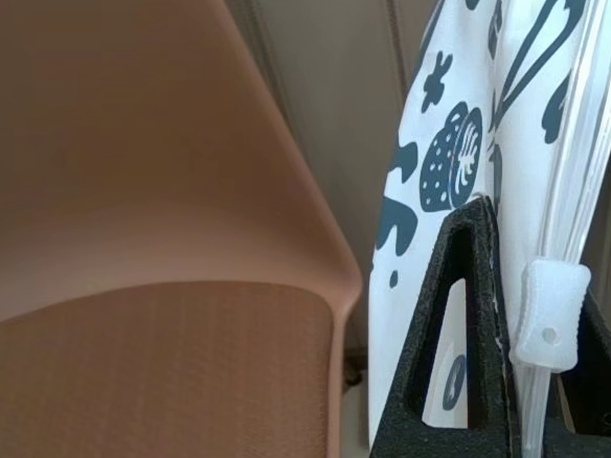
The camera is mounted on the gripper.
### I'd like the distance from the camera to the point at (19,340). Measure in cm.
68.5 cm.

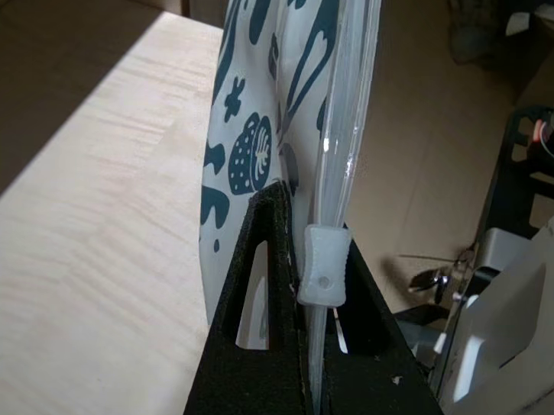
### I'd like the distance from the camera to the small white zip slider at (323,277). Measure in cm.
9.2 cm.

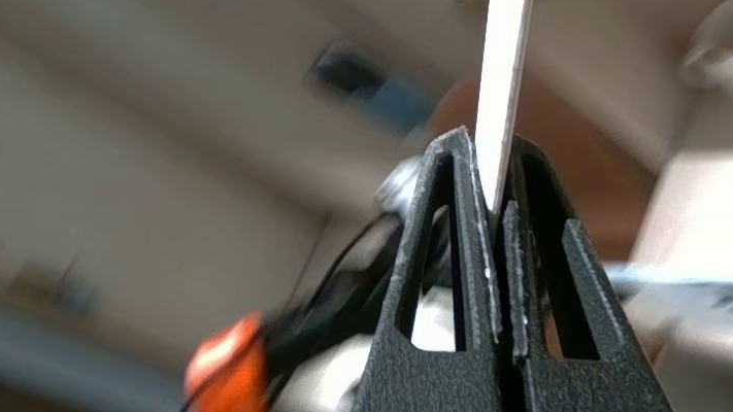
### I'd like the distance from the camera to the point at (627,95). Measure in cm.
75.9 cm.

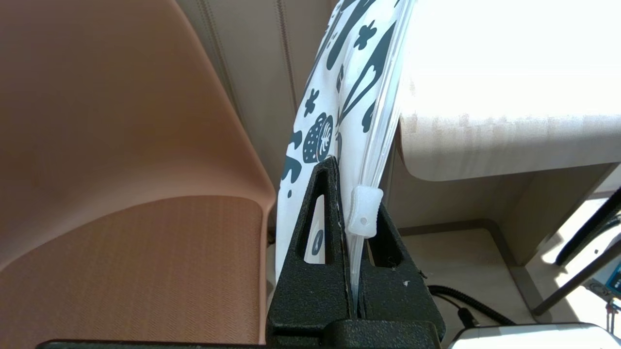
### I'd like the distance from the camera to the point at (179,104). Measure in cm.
57.5 cm.

